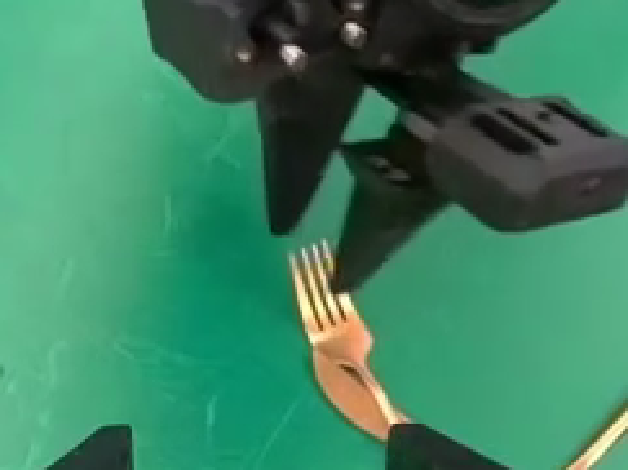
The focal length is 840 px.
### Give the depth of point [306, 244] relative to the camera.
Roughly 0.37 m

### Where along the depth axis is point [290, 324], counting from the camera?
Roughly 0.35 m

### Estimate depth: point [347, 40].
Roughly 0.25 m

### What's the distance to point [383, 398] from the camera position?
Roughly 0.35 m

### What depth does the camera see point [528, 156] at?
Roughly 0.24 m

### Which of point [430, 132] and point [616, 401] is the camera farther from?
Point [616, 401]

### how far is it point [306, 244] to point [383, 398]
Roughly 0.08 m

